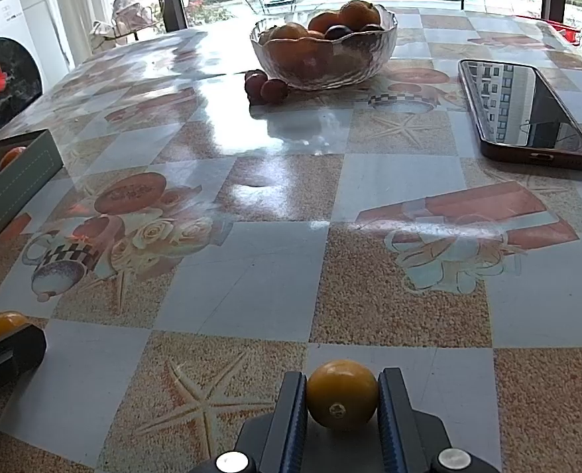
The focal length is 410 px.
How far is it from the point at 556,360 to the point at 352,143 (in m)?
0.169

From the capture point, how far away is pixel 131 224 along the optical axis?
217 millimetres

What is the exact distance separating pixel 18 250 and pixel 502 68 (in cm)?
39.3

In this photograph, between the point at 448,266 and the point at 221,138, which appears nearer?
the point at 448,266

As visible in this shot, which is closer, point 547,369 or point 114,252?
point 547,369

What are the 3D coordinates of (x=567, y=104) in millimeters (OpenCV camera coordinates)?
(213, -113, 258)

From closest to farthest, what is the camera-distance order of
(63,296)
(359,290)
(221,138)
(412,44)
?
(359,290) < (63,296) < (221,138) < (412,44)

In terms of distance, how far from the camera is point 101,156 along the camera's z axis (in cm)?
30.1

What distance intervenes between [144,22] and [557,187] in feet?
5.898

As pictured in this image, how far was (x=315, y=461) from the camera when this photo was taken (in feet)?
0.357

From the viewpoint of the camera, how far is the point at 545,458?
9.2 cm

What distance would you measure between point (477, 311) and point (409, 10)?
0.526 m

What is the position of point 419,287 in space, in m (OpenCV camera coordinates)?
(0.050, 0.020, 0.152)

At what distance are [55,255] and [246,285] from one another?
0.427 feet

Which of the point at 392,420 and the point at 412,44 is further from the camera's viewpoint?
the point at 412,44

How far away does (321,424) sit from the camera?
0.361 ft

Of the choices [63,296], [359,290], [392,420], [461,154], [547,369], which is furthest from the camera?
[461,154]

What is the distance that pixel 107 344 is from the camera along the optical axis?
0.157 metres

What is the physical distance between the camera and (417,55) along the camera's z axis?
36.4cm

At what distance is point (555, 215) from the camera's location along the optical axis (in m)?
0.170

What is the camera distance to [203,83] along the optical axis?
0.378 metres

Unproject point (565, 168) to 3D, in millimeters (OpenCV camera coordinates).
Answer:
(158, -44, 197)

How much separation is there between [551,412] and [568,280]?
62 mm
